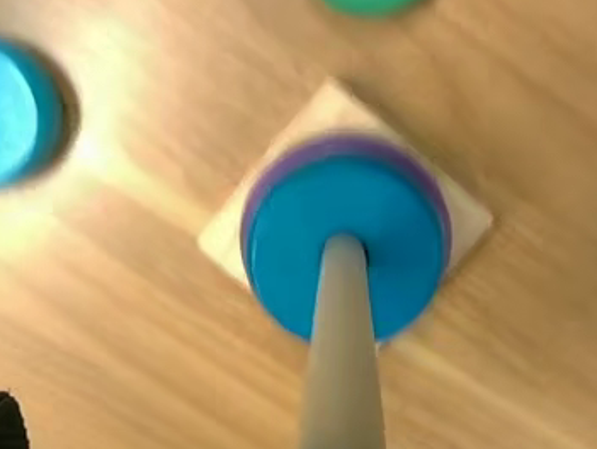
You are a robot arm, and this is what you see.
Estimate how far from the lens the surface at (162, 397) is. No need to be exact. 30 centimetres
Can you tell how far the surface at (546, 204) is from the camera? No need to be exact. 27 centimetres
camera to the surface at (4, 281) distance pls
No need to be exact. 29 centimetres
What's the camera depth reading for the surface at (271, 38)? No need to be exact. 26 centimetres
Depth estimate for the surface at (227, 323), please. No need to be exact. 29 centimetres
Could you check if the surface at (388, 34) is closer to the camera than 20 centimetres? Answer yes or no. No
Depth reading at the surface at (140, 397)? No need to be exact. 30 centimetres
